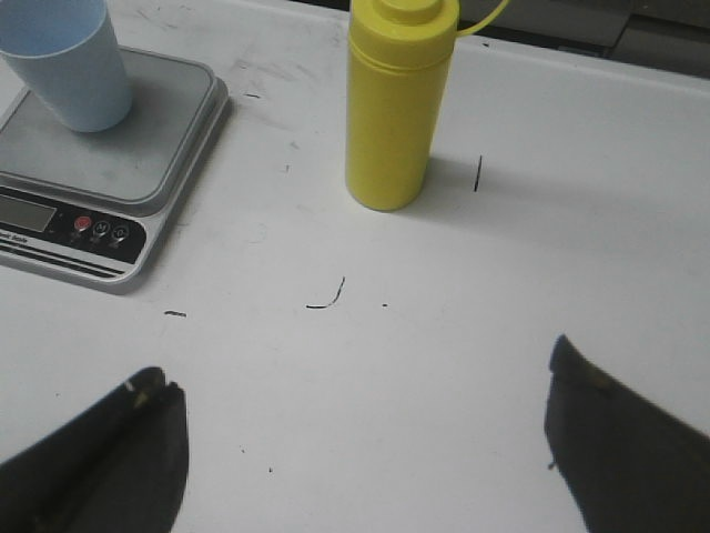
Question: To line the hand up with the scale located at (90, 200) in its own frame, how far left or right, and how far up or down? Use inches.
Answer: It's 7.7in left and 1.3in down.

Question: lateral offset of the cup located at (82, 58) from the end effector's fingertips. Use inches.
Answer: 7.0in left, roughly.

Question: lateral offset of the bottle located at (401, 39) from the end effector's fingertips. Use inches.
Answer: 0.8in right, roughly.

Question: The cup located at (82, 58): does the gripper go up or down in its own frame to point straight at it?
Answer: You'd move up.

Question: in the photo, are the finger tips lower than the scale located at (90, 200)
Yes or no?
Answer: Yes.

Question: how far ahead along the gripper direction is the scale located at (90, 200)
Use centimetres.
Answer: 29.1cm.

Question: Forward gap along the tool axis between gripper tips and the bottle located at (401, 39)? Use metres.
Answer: Around 0.212m to go.

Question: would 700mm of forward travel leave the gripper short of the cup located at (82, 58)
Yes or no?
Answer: No.

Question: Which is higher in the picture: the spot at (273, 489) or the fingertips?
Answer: In the picture, the fingertips appear higher than the spot at (273, 489).

